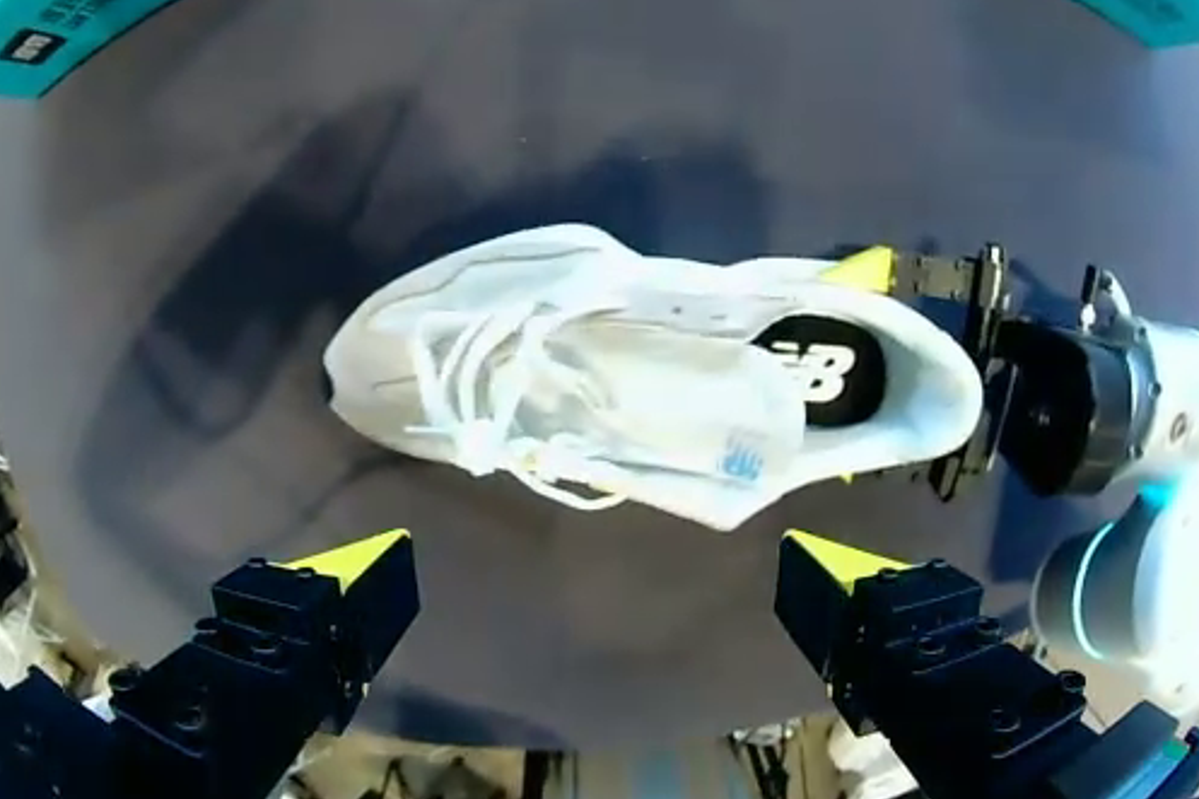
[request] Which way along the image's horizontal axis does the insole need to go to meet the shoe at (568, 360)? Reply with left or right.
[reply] Left.
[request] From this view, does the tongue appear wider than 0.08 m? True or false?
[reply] False.
